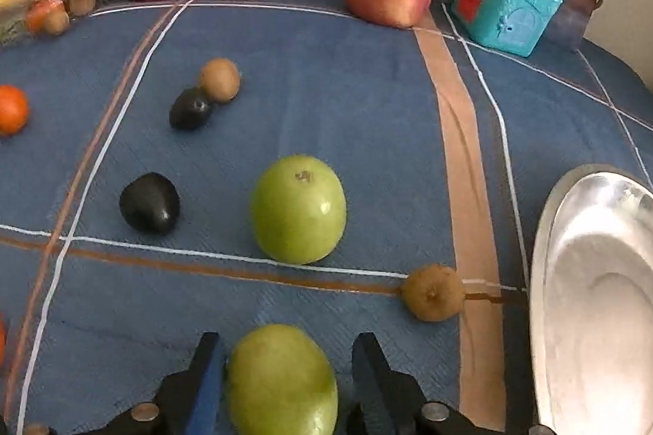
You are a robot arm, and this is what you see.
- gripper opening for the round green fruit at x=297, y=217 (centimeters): 4
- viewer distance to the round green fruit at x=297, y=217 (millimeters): 128
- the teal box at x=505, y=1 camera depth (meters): 0.21
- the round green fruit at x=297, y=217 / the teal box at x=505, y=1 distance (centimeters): 28
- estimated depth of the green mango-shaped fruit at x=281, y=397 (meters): 0.11
